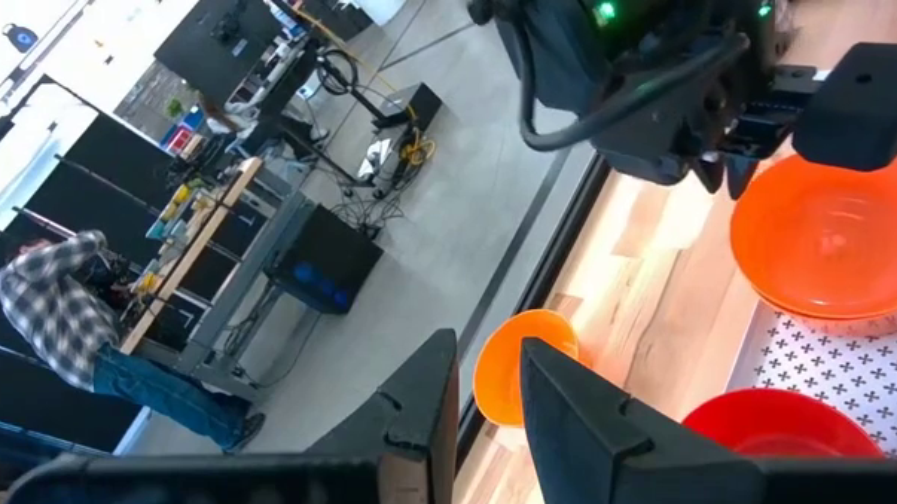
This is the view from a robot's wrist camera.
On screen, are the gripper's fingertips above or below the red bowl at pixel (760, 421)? Above
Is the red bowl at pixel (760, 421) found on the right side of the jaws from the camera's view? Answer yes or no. Yes
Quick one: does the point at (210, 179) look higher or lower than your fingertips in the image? Higher
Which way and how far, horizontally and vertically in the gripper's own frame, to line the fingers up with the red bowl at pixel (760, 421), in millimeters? right: 197 / down: 145
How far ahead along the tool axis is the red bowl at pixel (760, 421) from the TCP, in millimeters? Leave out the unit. 167
